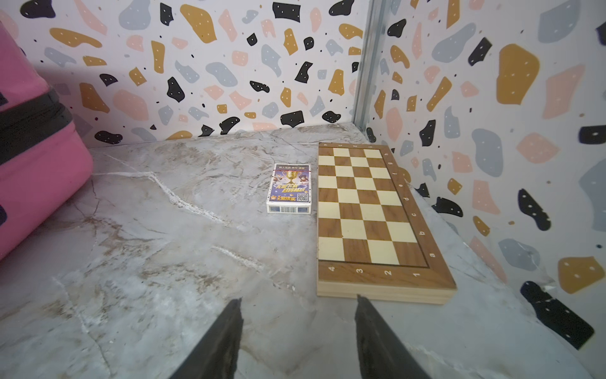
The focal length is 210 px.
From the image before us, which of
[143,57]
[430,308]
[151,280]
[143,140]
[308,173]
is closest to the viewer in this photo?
[430,308]

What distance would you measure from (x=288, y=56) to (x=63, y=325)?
1.583 feet

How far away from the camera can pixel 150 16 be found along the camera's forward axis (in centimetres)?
36.5

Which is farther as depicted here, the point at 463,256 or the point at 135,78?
the point at 135,78

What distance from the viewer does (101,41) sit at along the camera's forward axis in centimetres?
36.8

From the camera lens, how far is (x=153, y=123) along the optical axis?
17.98 inches

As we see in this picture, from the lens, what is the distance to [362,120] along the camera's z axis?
1.714 feet

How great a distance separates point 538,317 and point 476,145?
7.36 inches

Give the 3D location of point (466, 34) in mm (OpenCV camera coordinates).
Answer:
(218, -185, 275)

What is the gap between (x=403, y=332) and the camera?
0.598 feet

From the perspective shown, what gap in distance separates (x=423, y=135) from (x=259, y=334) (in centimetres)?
36.7

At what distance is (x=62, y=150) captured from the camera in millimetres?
272

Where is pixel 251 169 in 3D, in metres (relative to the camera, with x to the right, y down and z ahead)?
(-0.080, -0.030, 0.362)

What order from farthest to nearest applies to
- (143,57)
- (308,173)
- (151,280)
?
(143,57) → (308,173) → (151,280)

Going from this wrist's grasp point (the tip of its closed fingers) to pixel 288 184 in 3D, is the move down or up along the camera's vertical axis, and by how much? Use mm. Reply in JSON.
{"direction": "up", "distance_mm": 56}

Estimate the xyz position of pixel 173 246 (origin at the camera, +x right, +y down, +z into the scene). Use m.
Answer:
(-0.146, 0.063, 0.248)

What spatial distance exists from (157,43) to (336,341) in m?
0.510

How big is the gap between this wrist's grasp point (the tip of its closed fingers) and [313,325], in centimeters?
11.1

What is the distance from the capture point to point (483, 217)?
280 mm

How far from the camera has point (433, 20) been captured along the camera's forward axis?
0.319m

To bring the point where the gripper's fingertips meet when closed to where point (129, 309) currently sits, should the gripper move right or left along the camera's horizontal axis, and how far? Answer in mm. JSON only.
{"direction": "left", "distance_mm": 158}

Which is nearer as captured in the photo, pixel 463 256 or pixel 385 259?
pixel 385 259

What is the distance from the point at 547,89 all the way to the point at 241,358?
0.363 m

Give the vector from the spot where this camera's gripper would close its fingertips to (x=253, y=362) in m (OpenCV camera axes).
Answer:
(-0.036, 0.077, 0.072)

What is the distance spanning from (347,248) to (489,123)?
23.3cm

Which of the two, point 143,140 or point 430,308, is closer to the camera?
point 430,308

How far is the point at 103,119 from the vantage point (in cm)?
43.3
